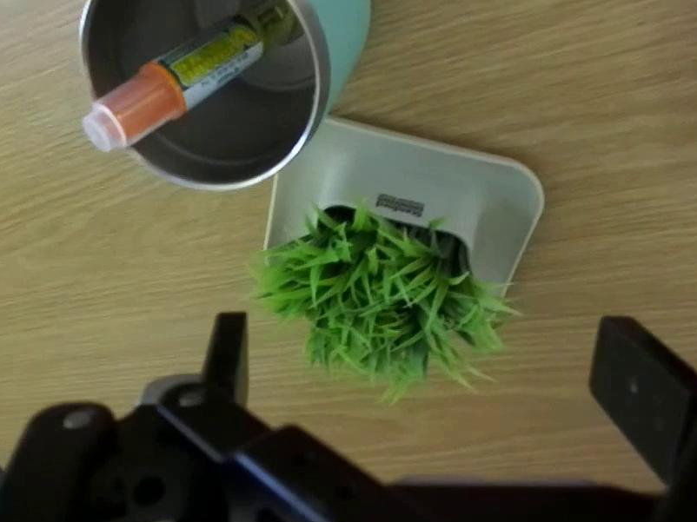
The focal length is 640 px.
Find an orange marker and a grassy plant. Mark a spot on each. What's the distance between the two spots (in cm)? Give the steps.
Orange marker: pixel (179, 80), depth ≈ 23.9 cm
Grassy plant: pixel (368, 277), depth ≈ 30.0 cm
Gap across the image ≈ 10.8 cm
Depth gap = 30.0 - 23.9 = 6.1 cm
Straight-line distance = √(gap across the image² + depth gap²) = √(10.8² + 6.1²) = 12.4 cm
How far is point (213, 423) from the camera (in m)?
0.108
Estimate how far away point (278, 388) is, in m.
0.475
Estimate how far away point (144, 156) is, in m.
0.251
